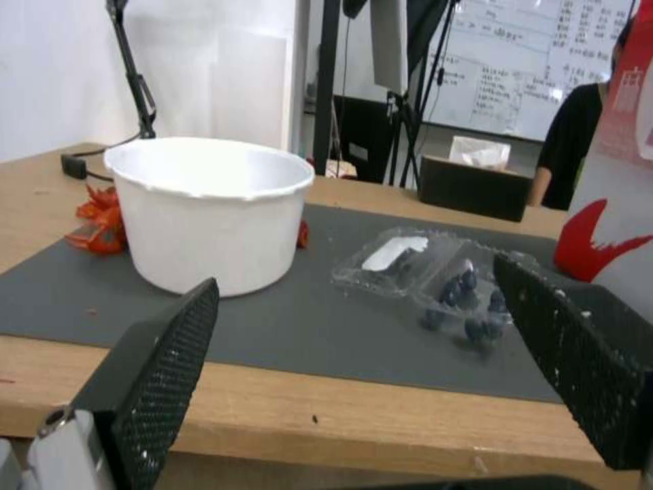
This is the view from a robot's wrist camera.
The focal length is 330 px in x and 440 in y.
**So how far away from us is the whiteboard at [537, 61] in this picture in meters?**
2.44 meters.

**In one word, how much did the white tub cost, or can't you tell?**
Unknown

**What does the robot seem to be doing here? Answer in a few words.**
Possibly picking up or sorting tabletop items

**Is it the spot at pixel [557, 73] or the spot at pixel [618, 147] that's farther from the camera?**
The spot at pixel [557, 73].

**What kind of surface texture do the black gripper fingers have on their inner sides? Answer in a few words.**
A bumpy, grid-like texture

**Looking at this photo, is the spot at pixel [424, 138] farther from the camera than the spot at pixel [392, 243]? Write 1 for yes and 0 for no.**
1

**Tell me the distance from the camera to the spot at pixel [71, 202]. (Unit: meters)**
0.50 meters.

